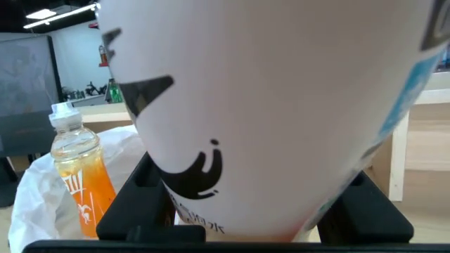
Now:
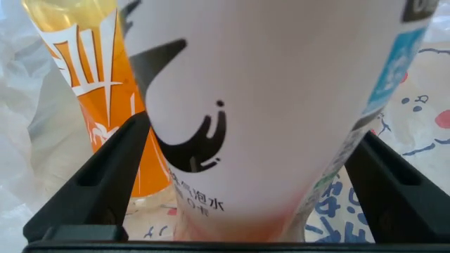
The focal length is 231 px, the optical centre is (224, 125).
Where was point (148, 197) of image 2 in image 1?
hidden
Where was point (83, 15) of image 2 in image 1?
[73, 171]
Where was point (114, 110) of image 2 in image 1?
[84, 198]
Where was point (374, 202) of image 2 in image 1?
on the gripper
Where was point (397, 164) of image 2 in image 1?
on the gripper
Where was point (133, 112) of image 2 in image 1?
[91, 198]
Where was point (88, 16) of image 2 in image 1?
[74, 171]
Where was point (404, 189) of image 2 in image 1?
on the gripper
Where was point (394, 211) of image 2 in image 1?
on the gripper
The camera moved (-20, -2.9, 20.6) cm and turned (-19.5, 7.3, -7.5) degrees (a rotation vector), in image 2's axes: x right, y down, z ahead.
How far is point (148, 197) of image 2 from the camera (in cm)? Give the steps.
Match in image 1: hidden, so can't triangulate
Depth by eye ≈ 16.2 cm
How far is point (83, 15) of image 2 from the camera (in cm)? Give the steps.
Match in image 1: (73, 171)
Lens distortion: small
Corrected for the turn = (73, 171) rotated by (19.5, -7.3, 7.5) degrees = (26, 68)
Parallax in x = 26 - 83 = -57 px
Pixels from centre = 26 - 224 = -198 px
Depth = (focal length * move right - pixels from centre * move ahead) / parallax = (231 * (-20) - (-198) * 20.6) / (-57) = (-4620 - (-4078.8)) / (-57) = -541.2 / (-57) = 9.5 cm
